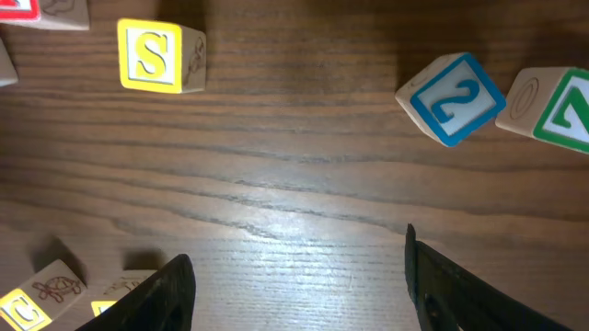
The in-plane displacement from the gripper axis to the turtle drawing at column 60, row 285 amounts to 15.9 centimeters to the left and 8.8 centimeters down.
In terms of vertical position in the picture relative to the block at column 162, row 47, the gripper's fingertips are further down.
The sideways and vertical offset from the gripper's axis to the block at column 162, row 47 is 5.7 centimeters to the left and 6.4 centimeters up.
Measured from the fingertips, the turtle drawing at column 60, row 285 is 19.7 centimeters away.
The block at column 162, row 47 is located 10.9 centimeters from the end effector's fingertips.
